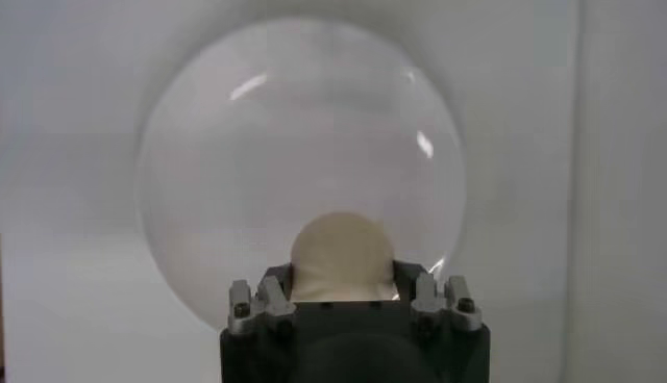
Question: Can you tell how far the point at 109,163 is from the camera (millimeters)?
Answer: approx. 315 millimeters

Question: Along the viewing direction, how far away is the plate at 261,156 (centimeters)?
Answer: approx. 34 centimeters

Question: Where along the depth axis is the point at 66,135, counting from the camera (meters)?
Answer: approx. 0.31 meters

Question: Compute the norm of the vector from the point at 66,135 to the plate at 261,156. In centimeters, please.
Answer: approx. 17 centimeters

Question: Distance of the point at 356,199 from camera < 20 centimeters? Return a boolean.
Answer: false

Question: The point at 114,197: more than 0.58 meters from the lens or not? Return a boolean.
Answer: false

